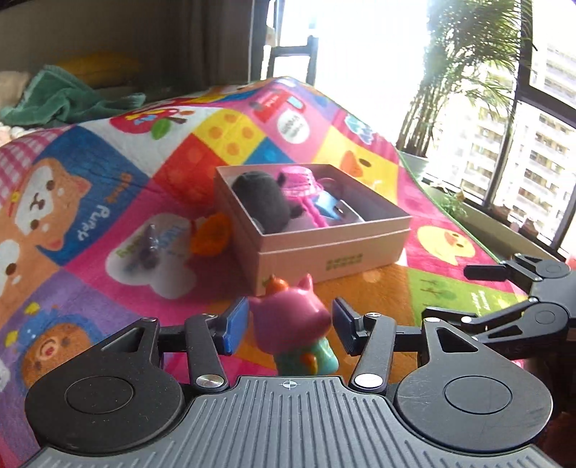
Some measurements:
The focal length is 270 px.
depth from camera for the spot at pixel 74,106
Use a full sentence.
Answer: The picture puts the spot at pixel 74,106 at a depth of 55 cm.
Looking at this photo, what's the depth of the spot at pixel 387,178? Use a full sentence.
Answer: The camera is separated from the spot at pixel 387,178 by 59 cm.
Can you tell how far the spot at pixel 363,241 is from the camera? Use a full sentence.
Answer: From the viewpoint of this photo, the spot at pixel 363,241 is 28 cm away.
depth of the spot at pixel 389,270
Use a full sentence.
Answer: The spot at pixel 389,270 is at a depth of 33 cm.
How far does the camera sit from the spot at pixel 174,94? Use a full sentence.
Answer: The distance between the lens and the spot at pixel 174,94 is 77 cm.
